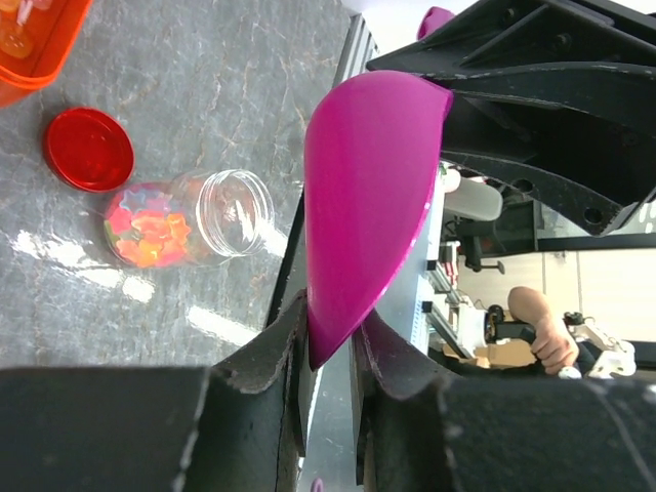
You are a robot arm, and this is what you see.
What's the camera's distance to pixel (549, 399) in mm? 32 mm
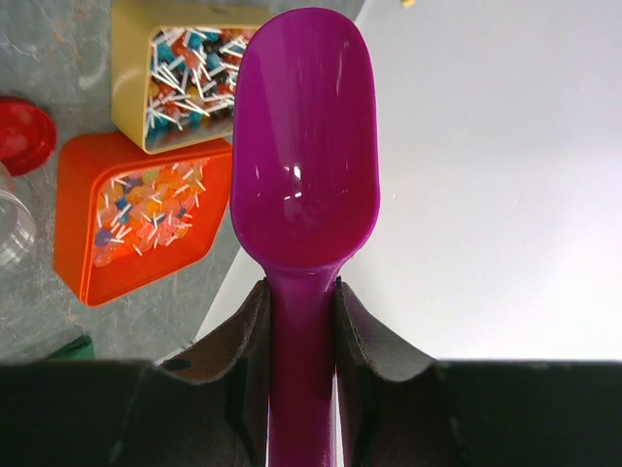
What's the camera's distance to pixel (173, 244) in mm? 542 mm
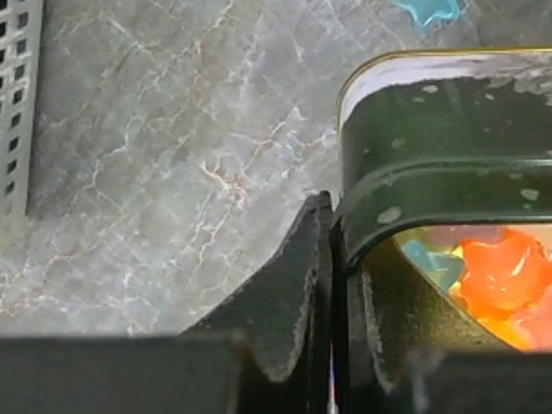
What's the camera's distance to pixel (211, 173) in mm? 282 mm
